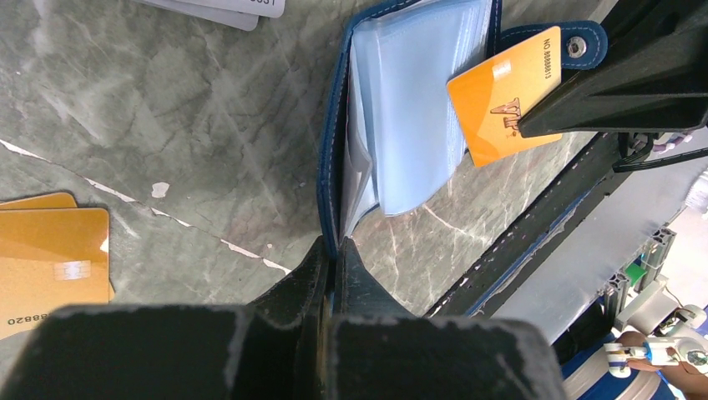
Verify: TCP axis passes within 4 cm of the orange-gold credit card located at (495,92). (Y/N)
Answer: N.
Robot, is the wallet located at (414,42) under 5.9 cm from your finger tips? (Y/N)
Answer: N.
How far left or right should I steer the arm to line up with the white card located at (244,21)?
Answer: 3.0 cm left.
